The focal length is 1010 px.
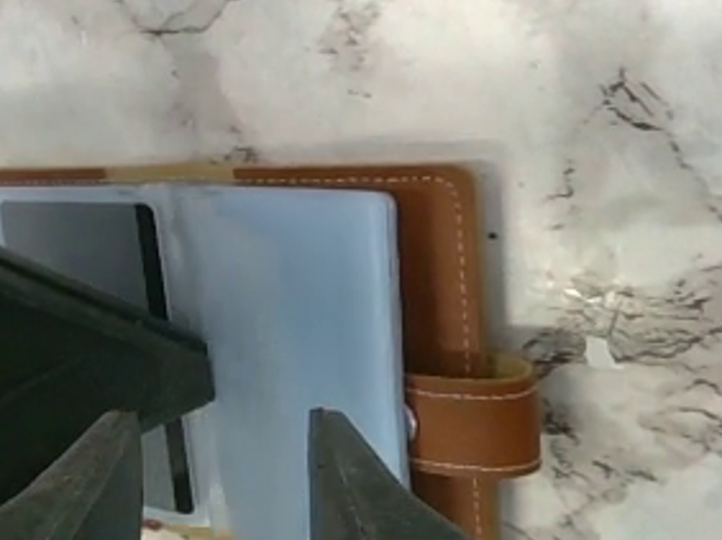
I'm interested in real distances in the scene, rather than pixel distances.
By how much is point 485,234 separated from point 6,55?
140 millimetres

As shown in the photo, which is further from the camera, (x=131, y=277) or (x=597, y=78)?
(x=131, y=277)

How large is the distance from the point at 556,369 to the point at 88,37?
0.140 m

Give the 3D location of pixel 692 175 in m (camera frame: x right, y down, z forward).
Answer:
(0.061, -0.017, 0.195)

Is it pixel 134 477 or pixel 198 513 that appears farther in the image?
pixel 198 513

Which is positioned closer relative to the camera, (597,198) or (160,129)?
(597,198)

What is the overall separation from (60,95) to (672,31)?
0.152 meters

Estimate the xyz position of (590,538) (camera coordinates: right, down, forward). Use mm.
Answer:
(50, 59, 224)

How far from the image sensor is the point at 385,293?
0.206m

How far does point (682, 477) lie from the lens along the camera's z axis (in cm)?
21.1

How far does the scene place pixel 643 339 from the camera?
0.679 feet

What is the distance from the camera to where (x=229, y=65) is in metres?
0.234

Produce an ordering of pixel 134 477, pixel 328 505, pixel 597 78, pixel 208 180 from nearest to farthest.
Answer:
pixel 328 505
pixel 134 477
pixel 597 78
pixel 208 180

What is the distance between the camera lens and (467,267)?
0.210 metres

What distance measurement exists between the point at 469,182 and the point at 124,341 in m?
0.084

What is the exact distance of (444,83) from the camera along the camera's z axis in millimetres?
212

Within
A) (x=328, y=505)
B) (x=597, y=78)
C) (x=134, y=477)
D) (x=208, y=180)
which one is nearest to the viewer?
(x=328, y=505)

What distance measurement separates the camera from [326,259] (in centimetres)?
21.2

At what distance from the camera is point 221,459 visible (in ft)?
0.823

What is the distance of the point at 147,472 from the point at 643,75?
15.7 centimetres

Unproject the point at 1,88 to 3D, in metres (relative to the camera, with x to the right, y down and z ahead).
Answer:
(-0.099, -0.050, 0.268)

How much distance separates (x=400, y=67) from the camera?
21.5 cm

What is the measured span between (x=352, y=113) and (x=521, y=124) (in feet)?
0.125
